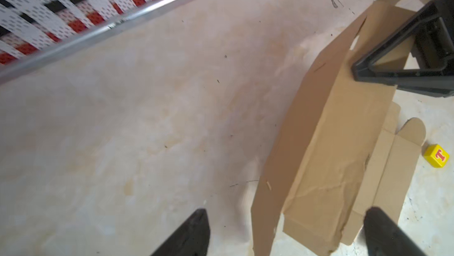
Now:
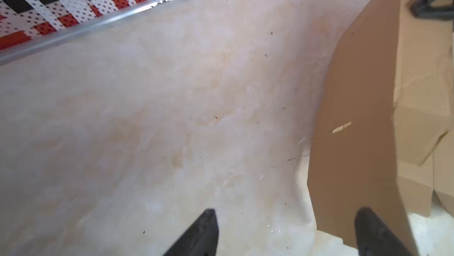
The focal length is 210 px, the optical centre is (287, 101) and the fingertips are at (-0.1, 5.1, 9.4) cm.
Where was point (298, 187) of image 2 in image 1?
[241, 210]
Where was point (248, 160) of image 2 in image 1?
[193, 187]
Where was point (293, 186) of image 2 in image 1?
[235, 210]
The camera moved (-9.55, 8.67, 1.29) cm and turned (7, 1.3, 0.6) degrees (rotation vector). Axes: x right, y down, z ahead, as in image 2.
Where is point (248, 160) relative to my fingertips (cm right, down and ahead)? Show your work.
In image 1: (193, 187)
Lens distortion: small
Corrected for the turn = (193, 187) rotated by (-7, -1.3, -0.6) degrees = (182, 221)
Disparity in x = 182 - 248 = -66 px
Pixels from centre = 182 - 287 = -105 px
Depth = (focal length · move right - pixels from centre · move ahead) / disparity = (210 · (-9.55) - (-105) · 1.29) / (-66) = (-2005.5 - (-135.45)) / (-66) = -1870.05 / (-66) = 28.3 cm
Right of the camera ≈ -5.4 cm
Down from the camera ≈ 7.4 cm
Offset = (right, down, depth) - fingertips = (-5.4, 7.4, 28.3) - (-0.1, 5.1, 9.4) = (-5.3, 2.3, 18.9) cm
Between the fingers? no
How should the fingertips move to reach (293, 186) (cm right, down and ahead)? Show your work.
In image 1: (235, 210)
Lens distortion: small
Corrected for the turn = (235, 210) rotated by (-7, -1.3, -0.6) degrees = (227, 246)
Disparity in x = 227 - 293 = -66 px
Pixels from centre = 227 - 287 = -60 px
Depth = (focal length · move right - pixels from centre · move ahead) / disparity = (210 · (-9.55) - (-60) · 1.29) / (-66) = (-2005.5 - (-77.4)) / (-66) = -1928.1 / (-66) = 29.2 cm
Right of the camera ≈ 0.8 cm
Down from the camera ≈ 11.1 cm
Offset = (right, down, depth) - fingertips = (0.8, 11.1, 29.2) - (-0.1, 5.1, 9.4) = (0.9, 6.0, 19.8) cm
Between the fingers? no
